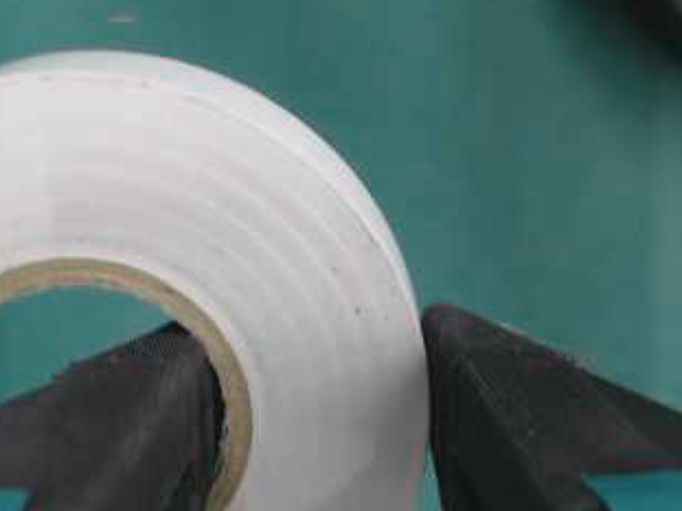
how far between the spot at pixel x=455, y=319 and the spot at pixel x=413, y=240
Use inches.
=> 4.2
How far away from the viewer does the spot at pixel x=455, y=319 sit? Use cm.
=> 14.1
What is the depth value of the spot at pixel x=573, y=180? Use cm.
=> 25.1
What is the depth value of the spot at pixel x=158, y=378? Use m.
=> 0.119
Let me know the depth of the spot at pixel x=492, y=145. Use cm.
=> 25.1
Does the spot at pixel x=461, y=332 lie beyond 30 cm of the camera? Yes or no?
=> No.
